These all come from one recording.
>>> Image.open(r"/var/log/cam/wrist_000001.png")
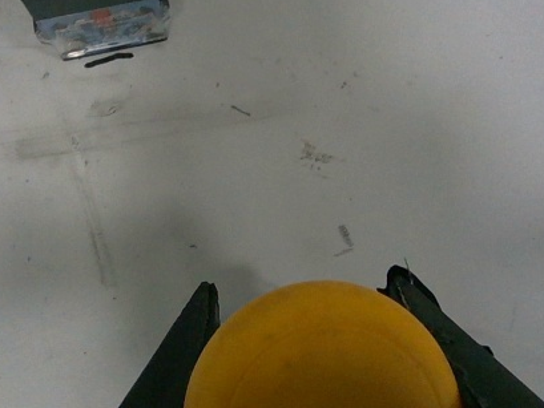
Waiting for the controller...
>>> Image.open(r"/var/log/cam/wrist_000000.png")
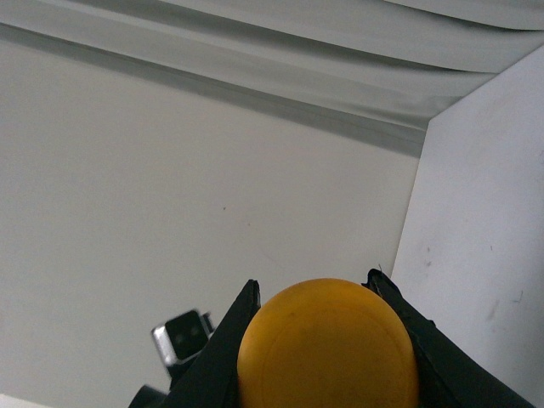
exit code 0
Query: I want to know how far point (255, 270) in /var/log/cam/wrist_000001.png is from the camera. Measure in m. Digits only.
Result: 0.15
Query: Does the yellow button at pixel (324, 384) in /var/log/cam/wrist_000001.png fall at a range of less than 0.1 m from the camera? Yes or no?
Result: Yes
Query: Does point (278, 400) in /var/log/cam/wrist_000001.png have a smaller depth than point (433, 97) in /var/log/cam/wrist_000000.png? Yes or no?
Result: Yes
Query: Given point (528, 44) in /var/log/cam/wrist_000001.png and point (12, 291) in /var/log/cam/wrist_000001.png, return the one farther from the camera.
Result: point (528, 44) in /var/log/cam/wrist_000001.png
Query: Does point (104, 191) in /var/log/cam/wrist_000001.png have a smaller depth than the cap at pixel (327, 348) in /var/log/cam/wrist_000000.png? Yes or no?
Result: No
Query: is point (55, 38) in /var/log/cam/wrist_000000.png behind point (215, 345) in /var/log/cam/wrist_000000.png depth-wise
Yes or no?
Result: Yes
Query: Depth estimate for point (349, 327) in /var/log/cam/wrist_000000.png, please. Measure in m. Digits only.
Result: 0.07
